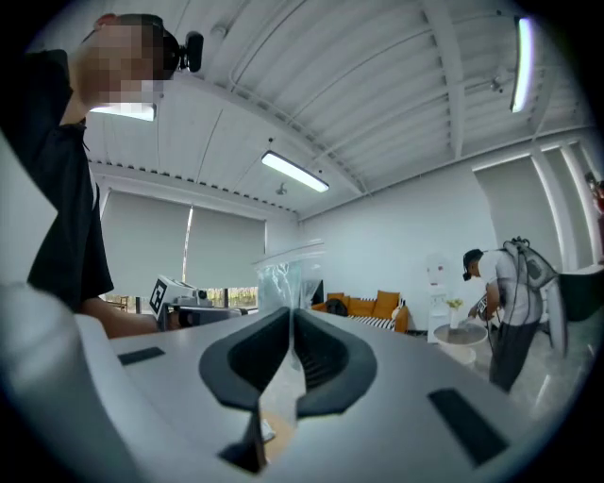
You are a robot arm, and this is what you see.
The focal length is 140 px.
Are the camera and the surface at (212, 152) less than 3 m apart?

Yes

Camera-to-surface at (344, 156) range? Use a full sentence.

Seen from the camera, the surface at (344, 156) lies at a depth of 1.99 m.

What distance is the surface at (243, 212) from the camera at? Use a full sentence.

The estimated depth of the surface at (243, 212) from the camera is 3.21 m.

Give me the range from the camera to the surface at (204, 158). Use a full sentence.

The distance between the lens and the surface at (204, 158) is 1.86 m.

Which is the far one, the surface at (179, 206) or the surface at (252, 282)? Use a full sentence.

Of the surface at (179, 206) and the surface at (252, 282), the one farther from the camera is the surface at (252, 282).

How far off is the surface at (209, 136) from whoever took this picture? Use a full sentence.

By my estimate, the surface at (209, 136) is 1.48 m from the camera.

